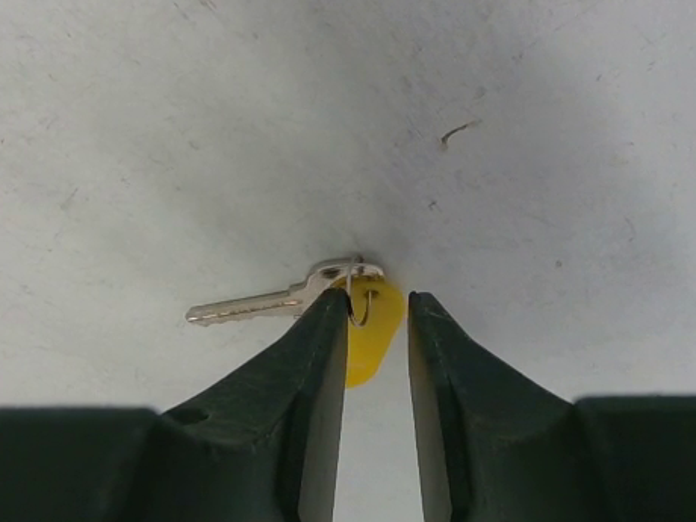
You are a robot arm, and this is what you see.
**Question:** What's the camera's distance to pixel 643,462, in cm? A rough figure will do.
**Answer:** Roughly 3 cm from the viewpoint.

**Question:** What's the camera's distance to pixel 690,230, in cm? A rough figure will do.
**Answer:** Roughly 15 cm from the viewpoint.

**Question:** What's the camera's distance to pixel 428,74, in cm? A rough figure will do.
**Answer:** Roughly 12 cm from the viewpoint.

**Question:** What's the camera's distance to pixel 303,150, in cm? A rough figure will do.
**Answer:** Roughly 13 cm from the viewpoint.

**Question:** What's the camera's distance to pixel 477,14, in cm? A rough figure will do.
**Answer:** Roughly 11 cm from the viewpoint.

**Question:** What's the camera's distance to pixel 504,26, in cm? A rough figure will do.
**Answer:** Roughly 11 cm from the viewpoint.

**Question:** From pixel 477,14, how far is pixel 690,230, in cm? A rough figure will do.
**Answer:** Roughly 9 cm in a straight line.

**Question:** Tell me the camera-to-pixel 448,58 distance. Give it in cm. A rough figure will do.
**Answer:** Estimated at 11 cm.

